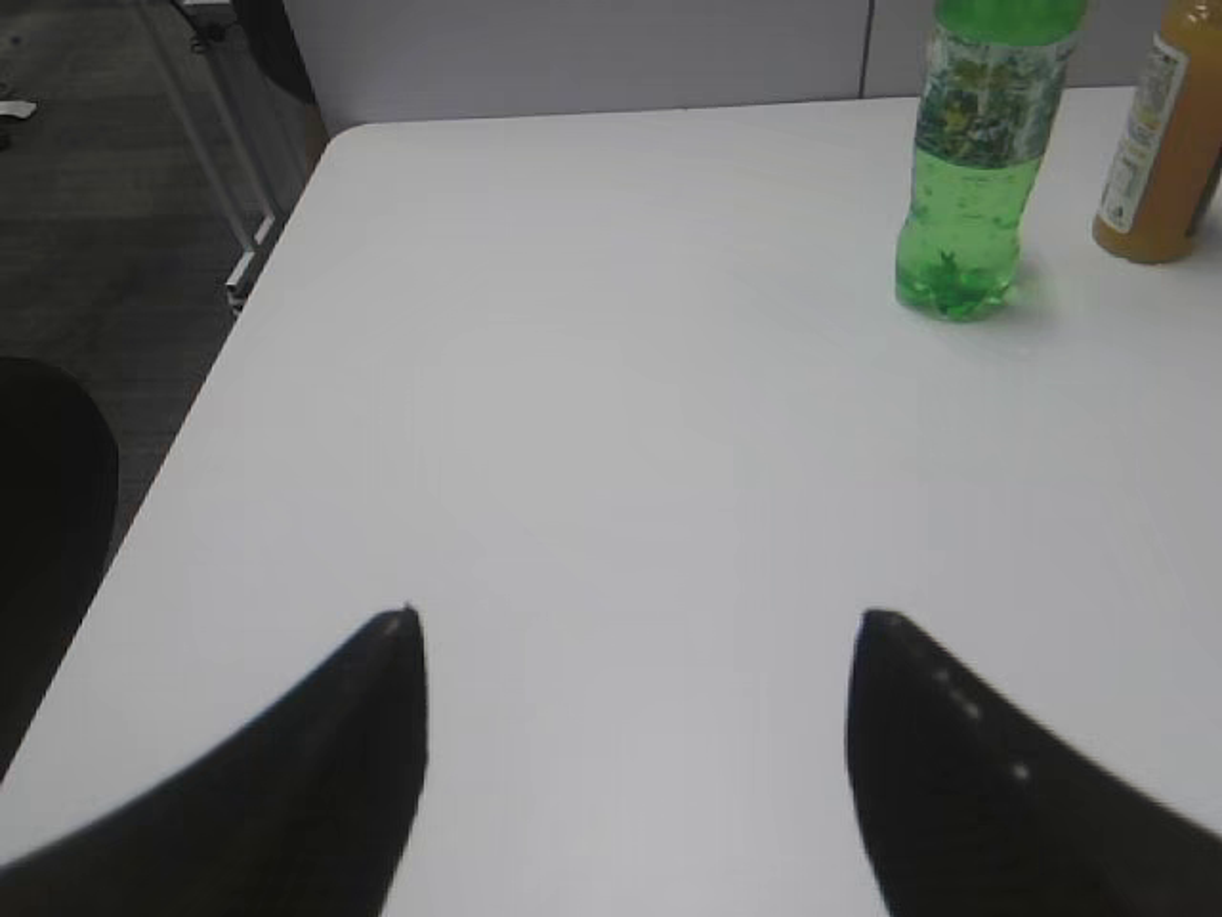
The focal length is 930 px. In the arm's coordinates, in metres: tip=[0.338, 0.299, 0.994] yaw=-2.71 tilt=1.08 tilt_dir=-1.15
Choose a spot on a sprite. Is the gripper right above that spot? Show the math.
Sprite: pixel (976, 170)
Where the gripper would land: below the image
Gap right in the image ≈ 0.152 m
Gap up in the image ≈ 0.298 m
Image right, in the arm's axes = (cos(yaw), sin(yaw)) = (cos(-2.71), sin(-2.71)) = (-0.908, -0.418)
Image up, in the arm's axes = (-sin(yaw), cos(yaw)) = (0.418, -0.908)
Move = gap right × image right + gap up × image up = 0.152 × (-0.908, -0.418) + 0.298 × (0.418, -0.908) = (-0.013, -0.334) m
Target = tip + move = (0.338, 0.299) + (-0.013, -0.334) = (0.325, -0.035) m
Distance to move = √((-0.013)² + (-0.334)²) = 0.334 m
Lined up (within 0.02 m)? 0.334 ≥ 0.02, so no
